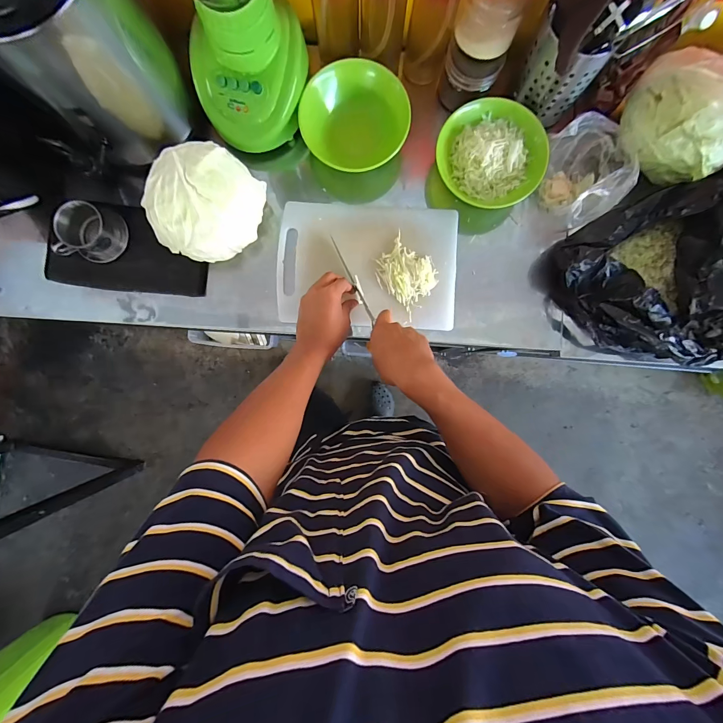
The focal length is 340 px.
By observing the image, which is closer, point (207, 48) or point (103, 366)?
point (207, 48)

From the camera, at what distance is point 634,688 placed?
17.9 cm

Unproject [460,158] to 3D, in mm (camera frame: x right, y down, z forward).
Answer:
(161, -332, 548)

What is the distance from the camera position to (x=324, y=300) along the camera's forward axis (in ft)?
1.610

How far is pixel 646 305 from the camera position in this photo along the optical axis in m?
0.514

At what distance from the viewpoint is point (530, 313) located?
58.5cm

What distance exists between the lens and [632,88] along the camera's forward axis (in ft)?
1.710

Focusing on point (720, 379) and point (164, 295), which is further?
point (720, 379)

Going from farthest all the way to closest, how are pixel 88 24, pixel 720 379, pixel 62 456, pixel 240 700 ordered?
pixel 62 456
pixel 720 379
pixel 88 24
pixel 240 700

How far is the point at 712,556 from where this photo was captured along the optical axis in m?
1.347

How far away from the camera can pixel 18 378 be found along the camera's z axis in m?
1.345

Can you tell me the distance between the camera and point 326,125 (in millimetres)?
535

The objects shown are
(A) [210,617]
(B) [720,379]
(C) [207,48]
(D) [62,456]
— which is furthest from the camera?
(D) [62,456]

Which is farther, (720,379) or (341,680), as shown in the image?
(720,379)

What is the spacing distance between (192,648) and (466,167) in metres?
0.652

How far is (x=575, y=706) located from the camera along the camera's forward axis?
0.169 m

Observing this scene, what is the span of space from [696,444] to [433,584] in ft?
5.456

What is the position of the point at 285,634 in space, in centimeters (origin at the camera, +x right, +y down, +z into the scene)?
(-4.0, 14.6, 18.0)

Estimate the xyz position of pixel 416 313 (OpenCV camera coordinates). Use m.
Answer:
(0.095, -0.083, 0.577)

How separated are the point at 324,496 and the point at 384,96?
57.9 cm

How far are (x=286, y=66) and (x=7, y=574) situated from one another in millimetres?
1992

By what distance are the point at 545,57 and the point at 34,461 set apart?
1992mm

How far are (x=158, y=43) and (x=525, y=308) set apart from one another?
0.675 m
